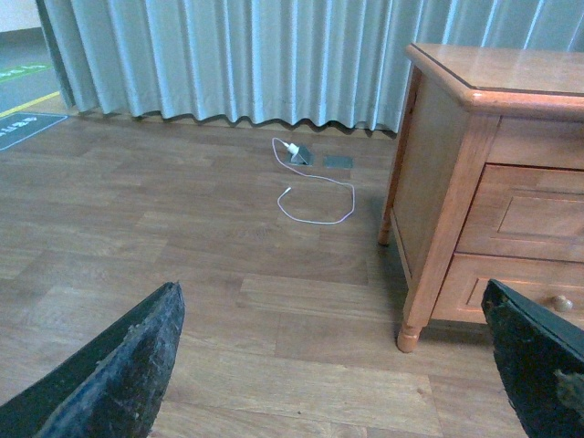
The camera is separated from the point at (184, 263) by 93.1 cm.
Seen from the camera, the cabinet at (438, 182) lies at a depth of 55.4 cm.
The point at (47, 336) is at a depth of 73.1 cm.
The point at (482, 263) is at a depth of 55.6 cm.
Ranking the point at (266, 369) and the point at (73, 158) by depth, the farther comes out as the point at (73, 158).
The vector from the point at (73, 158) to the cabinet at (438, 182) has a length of 139.7 cm.
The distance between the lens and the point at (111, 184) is 124.8 cm.
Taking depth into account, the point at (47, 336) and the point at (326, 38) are 140.7 cm apart.
